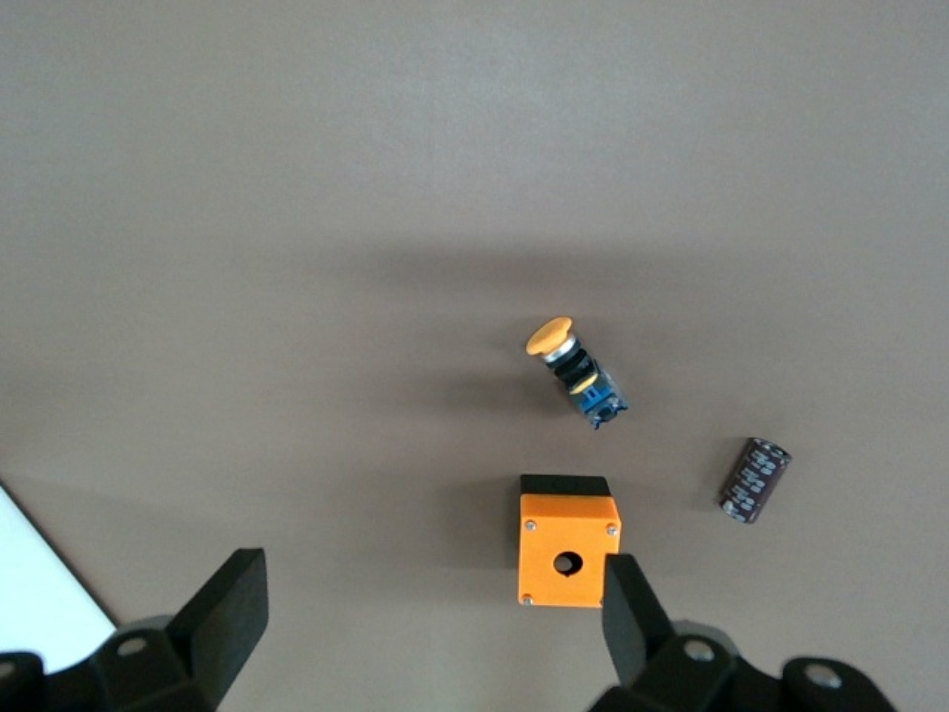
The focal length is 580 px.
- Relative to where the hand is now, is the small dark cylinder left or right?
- Right.
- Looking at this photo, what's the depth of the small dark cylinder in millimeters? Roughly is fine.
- 434 mm.
